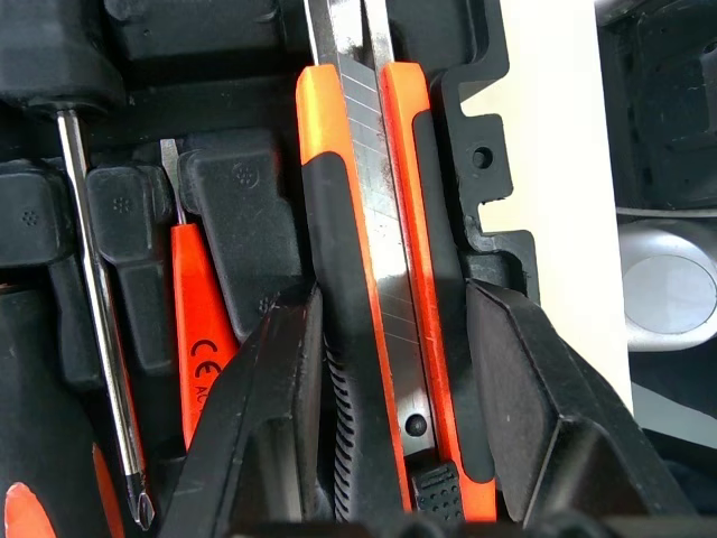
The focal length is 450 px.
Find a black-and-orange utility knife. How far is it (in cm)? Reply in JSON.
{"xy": [376, 269], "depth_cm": 10.4}
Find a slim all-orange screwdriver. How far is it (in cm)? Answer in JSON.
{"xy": [199, 314], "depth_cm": 9.6}
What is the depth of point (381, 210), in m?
0.104
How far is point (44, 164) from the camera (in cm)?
9.4
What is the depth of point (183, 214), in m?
0.099
